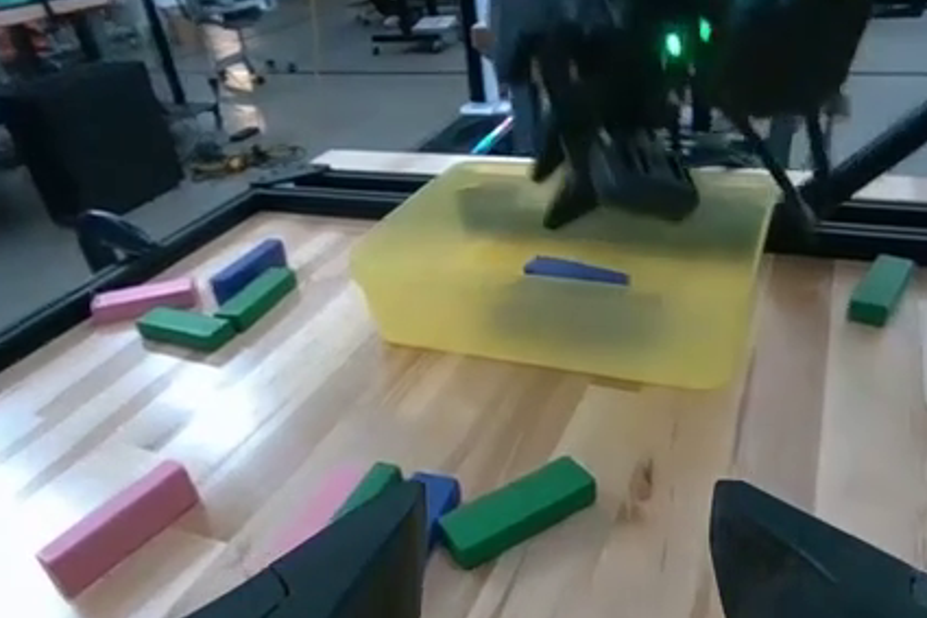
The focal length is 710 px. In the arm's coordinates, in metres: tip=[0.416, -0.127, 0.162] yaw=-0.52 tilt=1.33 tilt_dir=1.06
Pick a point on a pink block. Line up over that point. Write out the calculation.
Pink block: at (116, 525)
Going straight down, the gripper lands: below the picture
Gap right in the picture ≈ -0.212 m
Gap up in the picture ≈ 0.165 m
Picture right, in the arm's axes = (cos(yaw), sin(yaw)) = (cos(-0.52), sin(-0.52)) = (0.868, -0.497)
Picture up, in the arm's axes = (-sin(yaw), cos(yaw)) = (0.497, 0.868)
Move = gap right × picture right + gap up × picture up = -0.212 × (0.868, -0.497) + 0.165 × (0.497, 0.868) = (-0.102, 0.249) m
Goal = tip + move = (0.416, -0.127) + (-0.102, 0.249) = (0.314, 0.122) m
Distance to move = √((-0.102)² + 0.249²) = 0.269 m
Lined up already (within 0.02 m)? 0.269 ≥ 0.02, so no
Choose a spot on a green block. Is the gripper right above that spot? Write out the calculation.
Green block: at (513, 512)
Going straight down, the gripper lands: below the picture
Gap right in the picture ≈ -0.021 m
Gap up in the picture ≈ 0.163 m
Picture right, in the arm's axes = (cos(yaw), sin(yaw)) = (cos(-0.52), sin(-0.52)) = (0.868, -0.497)
Picture up, in the arm's axes = (-sin(yaw), cos(yaw)) = (0.497, 0.868)
Move = gap right × picture right + gap up × picture up = -0.021 × (0.868, -0.497) + 0.163 × (0.497, 0.868) = (0.063, 0.152) m
Goal = tip + move = (0.416, -0.127) + (0.063, 0.152) = (0.479, 0.025) m
Distance to move = √(0.063² + 0.152²) = 0.165 m
Lined up (within 0.02 m)? 0.165 ≥ 0.02, so no
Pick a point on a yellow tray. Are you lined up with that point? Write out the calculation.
Yellow tray: at (561, 300)
Going straight down, the gripper lands: below the picture
Gap right in the picture ≈ 0.011 m
Gap up in the picture ≈ 0.289 m
Picture right, in the arm's axes = (cos(yaw), sin(yaw)) = (cos(-0.52), sin(-0.52)) = (0.868, -0.497)
Picture up, in the arm's axes = (-sin(yaw), cos(yaw)) = (0.497, 0.868)
Move = gap right × picture right + gap up × picture up = 0.011 × (0.868, -0.497) + 0.289 × (0.497, 0.868) = (0.153, 0.245) m
Goal = tip + move = (0.416, -0.127) + (0.153, 0.245) = (0.569, 0.118) m
Distance to move = √(0.153² + 0.245²) = 0.289 m
Lined up (within 0.02 m)? 0.289 ≥ 0.02, so no
